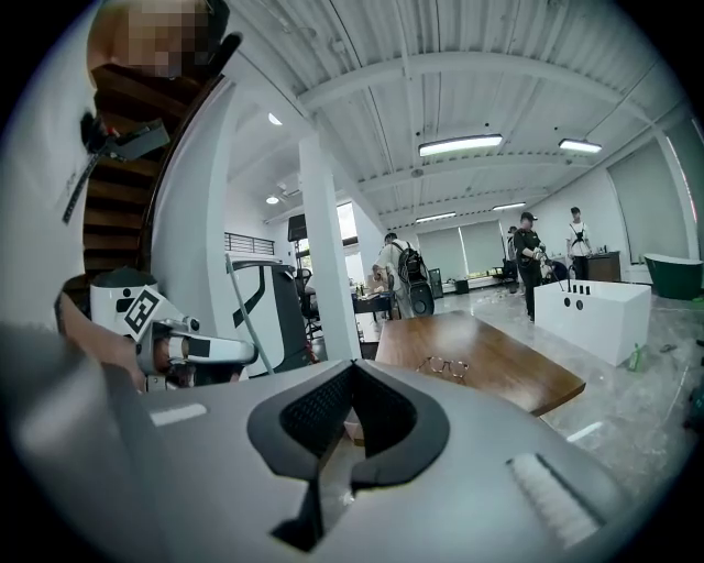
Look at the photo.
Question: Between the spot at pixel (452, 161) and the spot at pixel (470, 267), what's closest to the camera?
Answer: spot at pixel (452, 161)

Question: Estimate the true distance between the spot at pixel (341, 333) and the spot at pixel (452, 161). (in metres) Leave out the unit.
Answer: 3.27

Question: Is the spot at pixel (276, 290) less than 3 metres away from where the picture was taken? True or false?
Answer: true

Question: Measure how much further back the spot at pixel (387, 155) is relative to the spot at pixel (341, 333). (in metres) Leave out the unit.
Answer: 0.90

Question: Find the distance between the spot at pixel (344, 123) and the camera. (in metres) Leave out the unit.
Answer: 1.55

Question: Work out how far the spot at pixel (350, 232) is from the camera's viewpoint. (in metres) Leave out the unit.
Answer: 6.89

